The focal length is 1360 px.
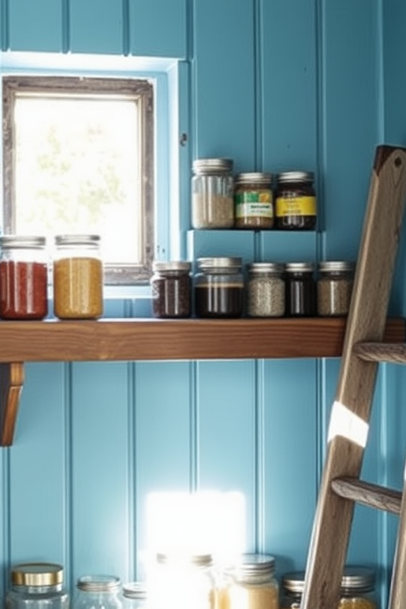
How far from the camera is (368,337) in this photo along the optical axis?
238 centimetres

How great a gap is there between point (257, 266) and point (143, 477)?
45cm

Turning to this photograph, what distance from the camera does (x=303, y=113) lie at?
8.49ft

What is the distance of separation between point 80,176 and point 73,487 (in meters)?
0.59

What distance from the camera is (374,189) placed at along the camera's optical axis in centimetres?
244

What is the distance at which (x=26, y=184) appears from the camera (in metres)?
2.57

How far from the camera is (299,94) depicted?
8.49ft

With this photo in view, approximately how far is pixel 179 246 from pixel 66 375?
1.05 ft

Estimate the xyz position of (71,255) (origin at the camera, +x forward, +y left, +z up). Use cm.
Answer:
(228, 22, 8)

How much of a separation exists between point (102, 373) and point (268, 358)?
0.32 m

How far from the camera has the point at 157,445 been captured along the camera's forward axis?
2513 mm

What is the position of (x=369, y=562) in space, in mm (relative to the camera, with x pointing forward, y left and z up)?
(2601, -320, -494)

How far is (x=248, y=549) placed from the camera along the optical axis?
255 centimetres

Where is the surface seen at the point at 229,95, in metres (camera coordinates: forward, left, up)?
(2.55, -0.05, 0.39)

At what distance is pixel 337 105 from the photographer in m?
2.61

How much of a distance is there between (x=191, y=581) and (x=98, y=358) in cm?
45

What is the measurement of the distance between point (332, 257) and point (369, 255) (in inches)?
7.2

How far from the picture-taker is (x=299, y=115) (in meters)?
2.59
